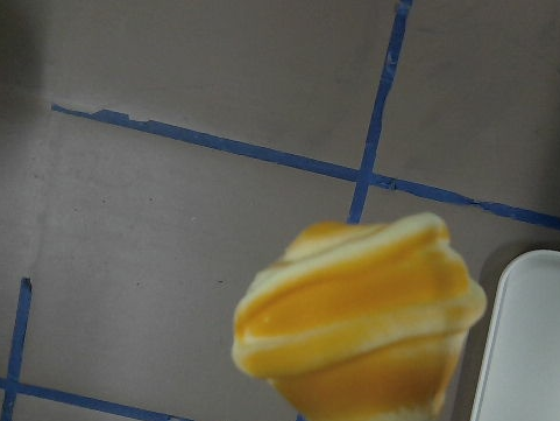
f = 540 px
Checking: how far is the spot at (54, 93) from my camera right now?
43.4 centimetres
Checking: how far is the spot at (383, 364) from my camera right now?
11.3 centimetres
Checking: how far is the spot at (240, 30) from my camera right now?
42.2 centimetres
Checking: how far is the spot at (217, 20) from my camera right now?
42.2 centimetres
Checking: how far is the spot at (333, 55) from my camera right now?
42.0 centimetres
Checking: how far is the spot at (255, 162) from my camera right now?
43.2 centimetres
